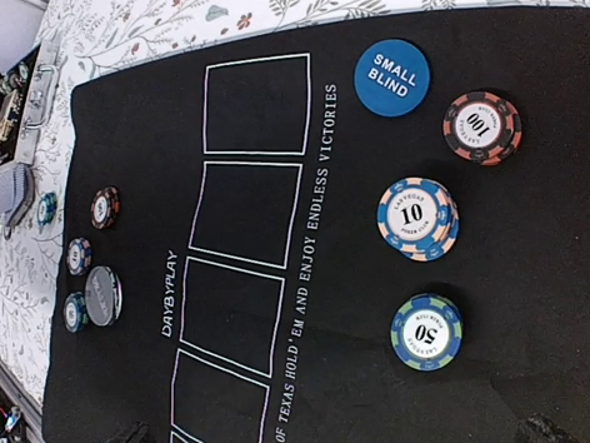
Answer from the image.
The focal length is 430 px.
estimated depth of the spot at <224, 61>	31.6 centimeters
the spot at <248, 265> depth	30.0 centimeters
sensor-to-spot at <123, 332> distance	38.0 centimeters
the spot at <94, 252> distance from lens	42.3 centimeters
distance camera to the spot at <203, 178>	33.6 centimeters
